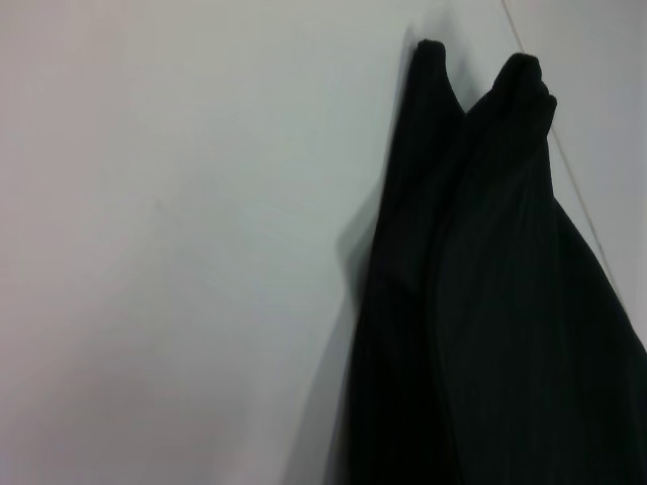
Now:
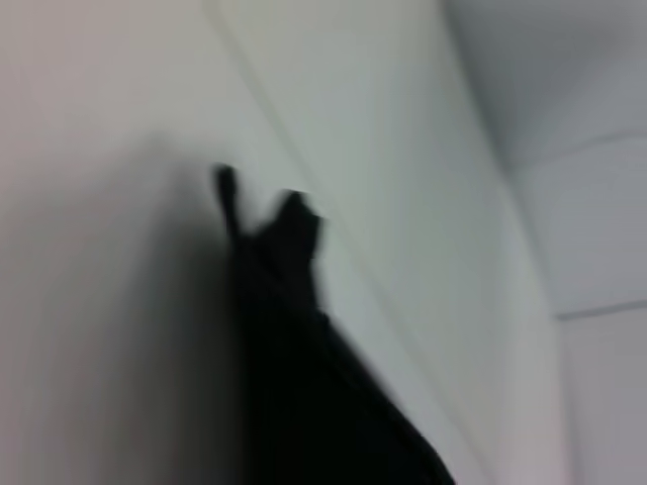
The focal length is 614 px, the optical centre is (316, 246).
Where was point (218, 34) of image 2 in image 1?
out of view
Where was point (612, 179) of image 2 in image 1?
out of view
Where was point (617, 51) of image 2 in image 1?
out of view
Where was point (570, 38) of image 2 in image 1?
out of view
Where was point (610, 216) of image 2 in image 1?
out of view
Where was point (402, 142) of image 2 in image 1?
out of view
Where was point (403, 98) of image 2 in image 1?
out of view
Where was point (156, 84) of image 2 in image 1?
out of view
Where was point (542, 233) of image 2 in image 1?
out of view
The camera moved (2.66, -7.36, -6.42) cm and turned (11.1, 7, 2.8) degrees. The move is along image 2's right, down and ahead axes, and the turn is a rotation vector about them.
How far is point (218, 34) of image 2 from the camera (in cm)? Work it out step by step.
In image 1: out of view, so can't triangulate
Estimated depth ≈ 34.0 cm
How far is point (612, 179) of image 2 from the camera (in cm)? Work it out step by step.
In image 1: out of view, so can't triangulate
Estimated depth ≈ 102.4 cm
